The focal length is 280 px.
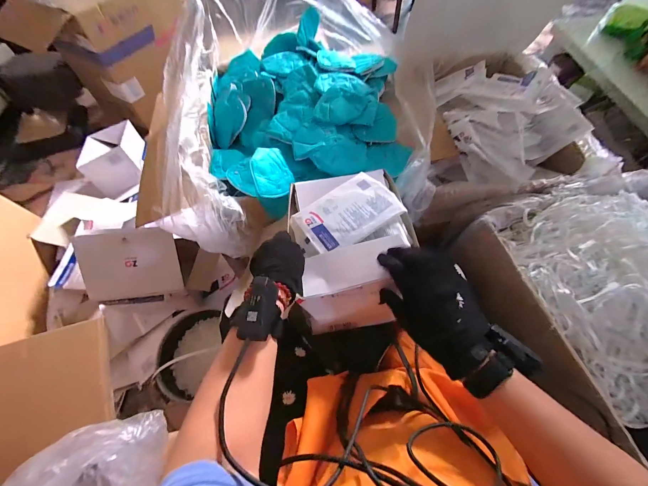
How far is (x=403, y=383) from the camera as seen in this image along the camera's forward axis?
42.2 centimetres

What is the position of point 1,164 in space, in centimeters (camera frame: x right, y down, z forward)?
(-157.8, -38.3, 137.5)

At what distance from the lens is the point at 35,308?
910 millimetres

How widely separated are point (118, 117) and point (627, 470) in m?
2.117

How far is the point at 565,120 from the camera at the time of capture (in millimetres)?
702

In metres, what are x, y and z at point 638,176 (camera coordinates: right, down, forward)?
(0.692, -0.147, 0.617)

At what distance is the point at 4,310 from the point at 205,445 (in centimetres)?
102.9

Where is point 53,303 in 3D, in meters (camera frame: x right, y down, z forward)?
(-0.917, 0.206, 0.952)

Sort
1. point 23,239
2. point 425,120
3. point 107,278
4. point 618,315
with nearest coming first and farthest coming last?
1. point 618,315
2. point 425,120
3. point 107,278
4. point 23,239

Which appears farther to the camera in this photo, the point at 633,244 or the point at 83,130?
the point at 83,130

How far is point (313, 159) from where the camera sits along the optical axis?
628 mm

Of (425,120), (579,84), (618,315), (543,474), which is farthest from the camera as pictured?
(579,84)

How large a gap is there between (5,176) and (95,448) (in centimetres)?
172.0

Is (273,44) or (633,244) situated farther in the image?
(273,44)

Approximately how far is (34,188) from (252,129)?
134.0 centimetres

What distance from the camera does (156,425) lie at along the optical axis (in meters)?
0.391

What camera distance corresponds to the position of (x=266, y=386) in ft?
1.057

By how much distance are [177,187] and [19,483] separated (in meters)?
0.503

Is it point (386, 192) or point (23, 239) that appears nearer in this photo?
point (386, 192)

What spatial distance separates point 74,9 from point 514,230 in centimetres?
167.3

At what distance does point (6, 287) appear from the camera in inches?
33.67

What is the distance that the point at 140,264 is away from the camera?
80.1cm

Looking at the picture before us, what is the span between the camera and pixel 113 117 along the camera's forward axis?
1.552m
